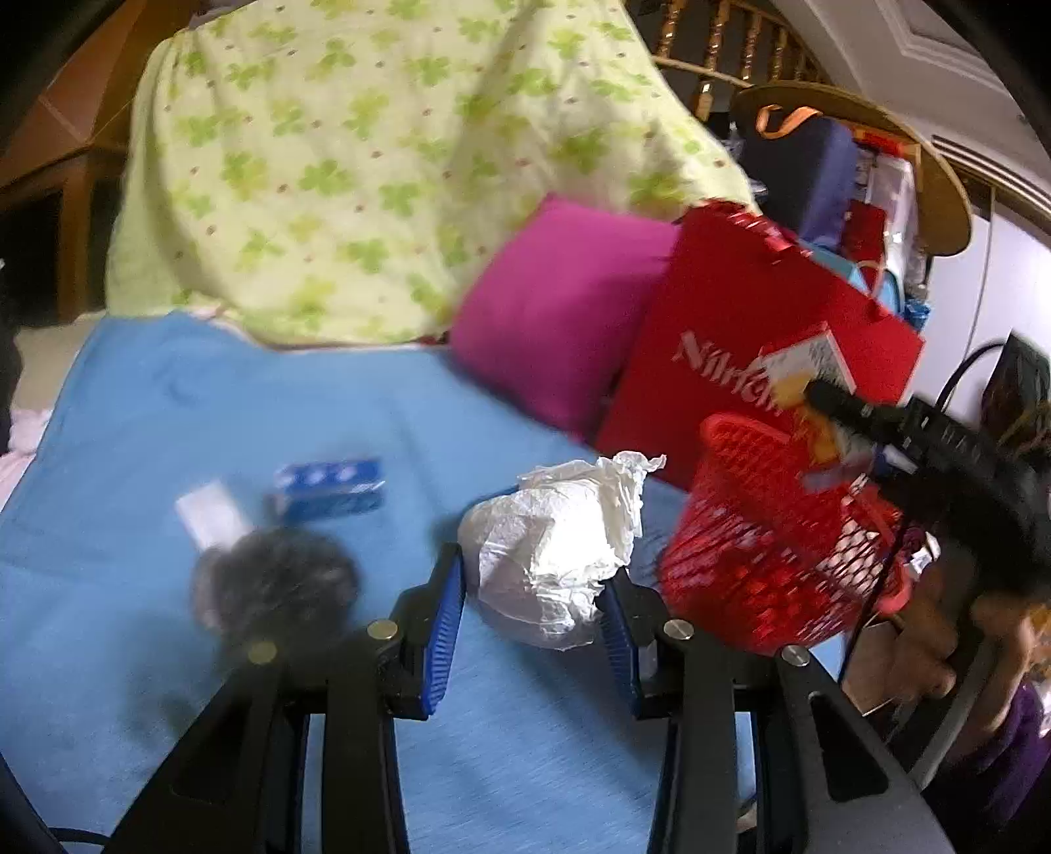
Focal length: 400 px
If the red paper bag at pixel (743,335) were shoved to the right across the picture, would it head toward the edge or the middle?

the edge

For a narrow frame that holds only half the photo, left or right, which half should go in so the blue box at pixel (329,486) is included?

left

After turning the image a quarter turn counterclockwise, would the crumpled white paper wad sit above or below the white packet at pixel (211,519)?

above

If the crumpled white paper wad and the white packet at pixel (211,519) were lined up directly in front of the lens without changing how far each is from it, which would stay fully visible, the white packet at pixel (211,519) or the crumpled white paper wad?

the crumpled white paper wad

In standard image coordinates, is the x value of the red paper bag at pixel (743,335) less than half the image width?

no

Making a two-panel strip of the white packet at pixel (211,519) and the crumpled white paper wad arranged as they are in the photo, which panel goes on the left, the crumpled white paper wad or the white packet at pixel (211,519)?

the white packet

